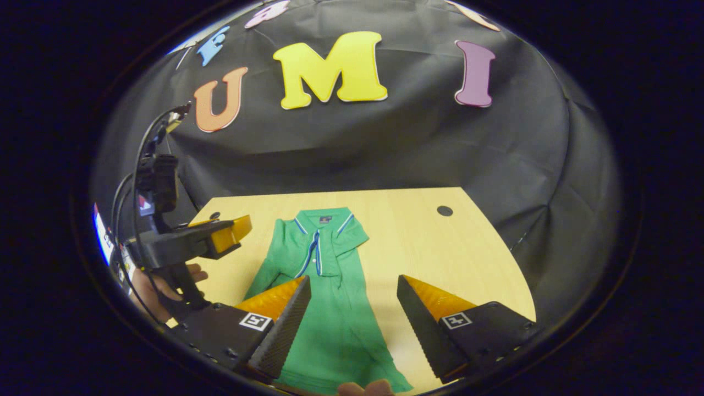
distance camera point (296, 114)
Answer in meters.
about 0.481 m
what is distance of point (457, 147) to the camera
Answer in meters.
about 0.503 m
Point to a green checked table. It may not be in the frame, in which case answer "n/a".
n/a
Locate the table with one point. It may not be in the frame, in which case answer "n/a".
(440, 258)
